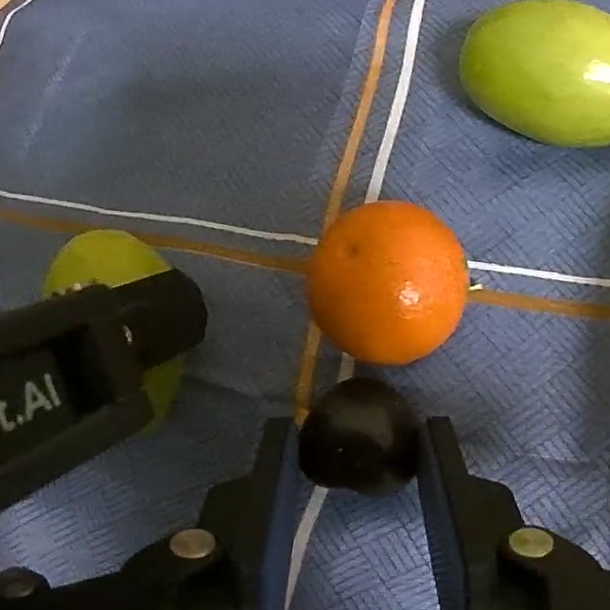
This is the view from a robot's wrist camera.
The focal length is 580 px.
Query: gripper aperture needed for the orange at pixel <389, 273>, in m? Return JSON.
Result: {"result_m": 0.03}
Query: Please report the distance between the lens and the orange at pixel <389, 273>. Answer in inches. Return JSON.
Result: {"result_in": 5}
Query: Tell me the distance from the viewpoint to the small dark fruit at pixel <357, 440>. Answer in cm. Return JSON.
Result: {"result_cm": 12}
